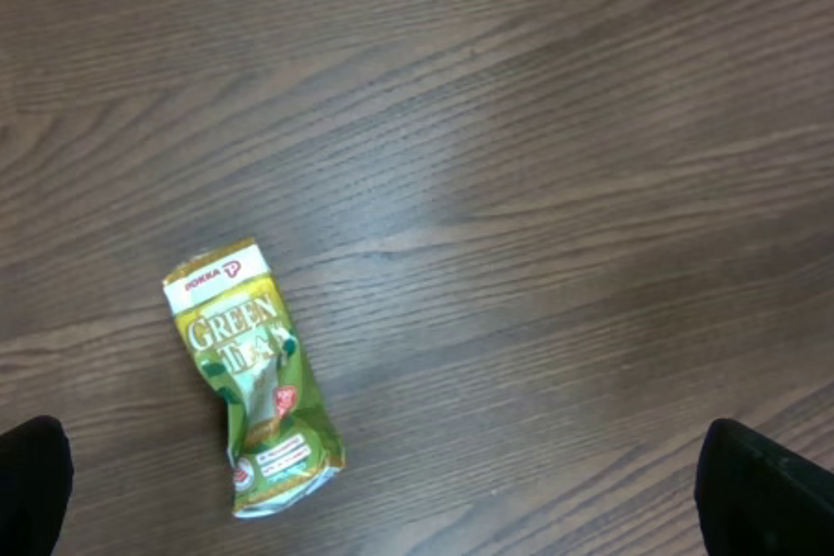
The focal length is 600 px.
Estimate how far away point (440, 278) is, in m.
0.364
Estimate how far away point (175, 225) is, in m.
0.348
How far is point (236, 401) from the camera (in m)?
0.295
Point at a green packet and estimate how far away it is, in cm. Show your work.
Location: (234, 323)
Opposite edges: (213, 253), (295, 501)
Size in the image = √((295 - 213)² + (501 - 253)²) = 261 px
Real size ≈ 12.7 cm
Depth = focal length × real size / size in the image = 600 × 12.7 / 261 = 29.2 cm
